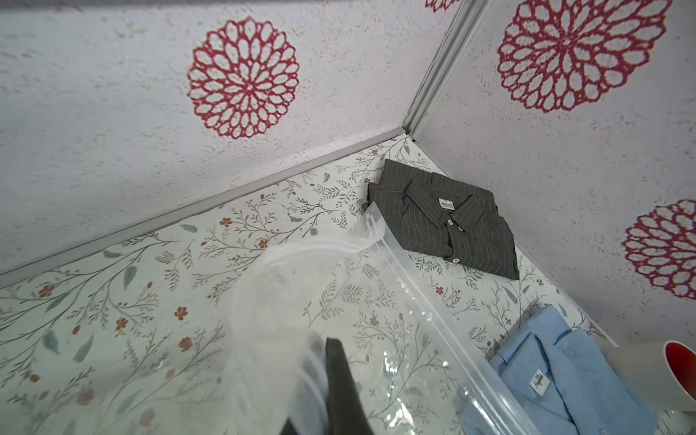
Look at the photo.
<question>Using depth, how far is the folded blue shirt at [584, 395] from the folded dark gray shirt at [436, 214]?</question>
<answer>Around 33.4 centimeters</answer>
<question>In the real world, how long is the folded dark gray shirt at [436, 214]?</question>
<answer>Around 30.7 centimeters</answer>
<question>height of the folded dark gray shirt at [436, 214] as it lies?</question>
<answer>Around 2.8 centimeters</answer>
